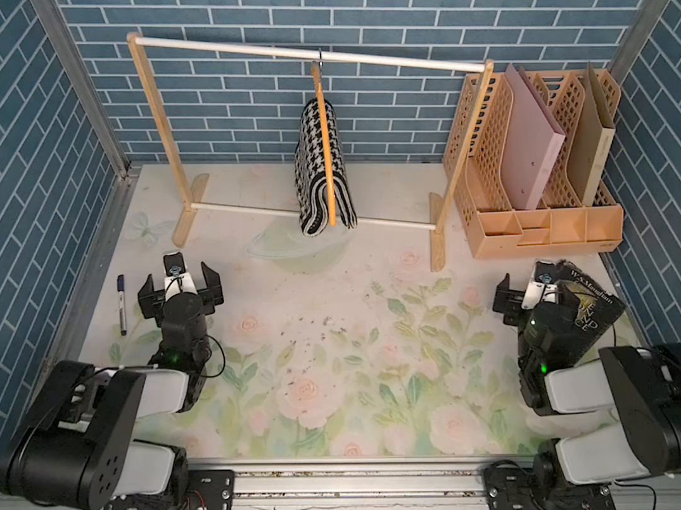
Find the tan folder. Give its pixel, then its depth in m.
(595, 130), 0.901 m
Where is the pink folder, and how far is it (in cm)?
(534, 138), 89.0 cm
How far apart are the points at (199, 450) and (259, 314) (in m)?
0.27
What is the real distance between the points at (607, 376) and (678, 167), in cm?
57.3
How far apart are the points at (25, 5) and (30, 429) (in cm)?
79.2
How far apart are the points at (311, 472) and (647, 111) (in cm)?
95.7
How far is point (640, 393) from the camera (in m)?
0.47
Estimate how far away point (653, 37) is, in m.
0.96
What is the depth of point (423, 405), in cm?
84.7
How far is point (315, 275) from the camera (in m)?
1.02
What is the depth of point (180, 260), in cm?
76.6
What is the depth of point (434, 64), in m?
0.76
